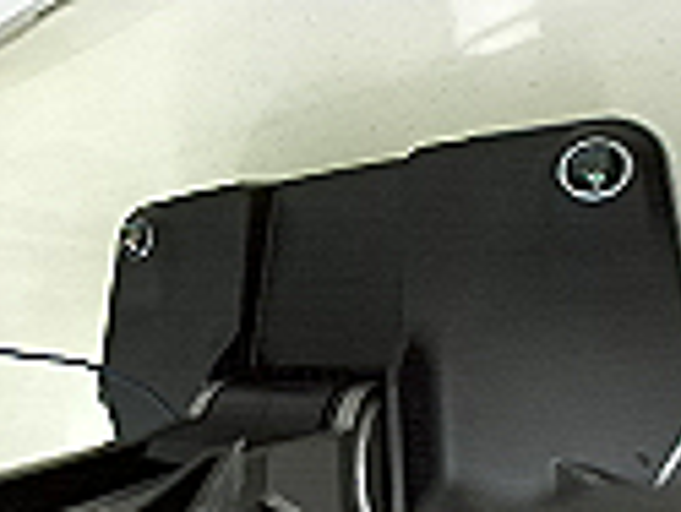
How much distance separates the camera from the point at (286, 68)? Estimated at 93 cm.
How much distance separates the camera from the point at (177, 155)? Estimated at 102 cm.
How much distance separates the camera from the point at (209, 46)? Estimated at 101 cm.
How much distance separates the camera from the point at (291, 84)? Estimated at 92 cm.
